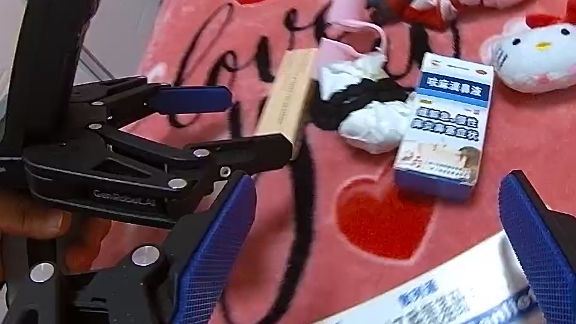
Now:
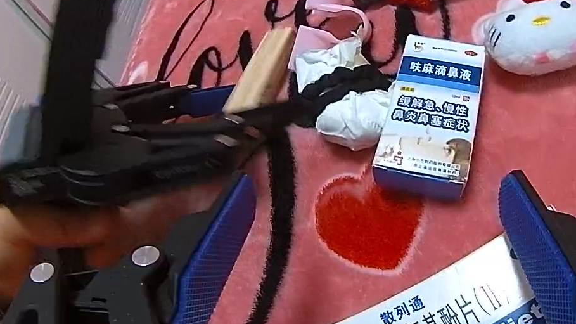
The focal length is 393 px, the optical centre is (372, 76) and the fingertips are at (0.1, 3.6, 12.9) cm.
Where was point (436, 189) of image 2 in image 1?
[448, 190]
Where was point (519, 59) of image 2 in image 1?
[523, 79]
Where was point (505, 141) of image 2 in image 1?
[507, 149]
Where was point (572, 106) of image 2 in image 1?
[567, 121]
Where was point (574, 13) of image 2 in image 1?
[572, 40]
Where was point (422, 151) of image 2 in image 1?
[438, 157]
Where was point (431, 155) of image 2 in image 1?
[445, 160]
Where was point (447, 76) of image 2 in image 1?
[460, 91]
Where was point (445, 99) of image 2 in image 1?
[458, 112]
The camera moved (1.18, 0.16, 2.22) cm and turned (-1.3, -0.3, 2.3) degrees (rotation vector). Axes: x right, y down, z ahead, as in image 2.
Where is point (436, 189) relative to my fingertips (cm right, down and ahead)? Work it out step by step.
Match in image 1: (448, 190)
Lens distortion: small
With the camera's turn undone = (448, 190) rotated by (1.3, 0.3, -2.3) degrees = (454, 177)
Disparity in x = 454 - 436 = 18 px
Pixels from centre = 454 - 372 = 82 px
Depth = (focal length * move right - pixels from centre * move ahead) / disparity = (393 * 1.18 - 82 * 2.22) / 18 = (463.74 - 182.04) / 18 = 281.7 / 18 = 15.6 cm
Right of the camera: about 2.7 cm
Down from the camera: about 4.7 cm
From the fingertips = (right, down, depth) - fingertips = (2.7, 4.7, 15.6) - (0.1, 3.6, 12.9) = (2.6, 1.1, 2.7) cm
Between the fingers? no
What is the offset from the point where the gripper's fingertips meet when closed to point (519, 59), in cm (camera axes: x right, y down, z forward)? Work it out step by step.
Match in image 1: (523, 79)
Lens distortion: small
With the camera's turn undone = (523, 79) rotated by (1.3, 0.3, -2.3) degrees = (525, 64)
Disparity in x = 525 - 519 = 6 px, too small to triangulate
Depth: about 16.5 cm
Right of the camera: about 6.5 cm
Down from the camera: about -0.7 cm
From the fingertips = (right, down, depth) - fingertips = (6.5, -0.7, 16.5) - (0.1, 3.6, 12.9) = (6.4, -4.3, 3.6) cm
Between the fingers? no
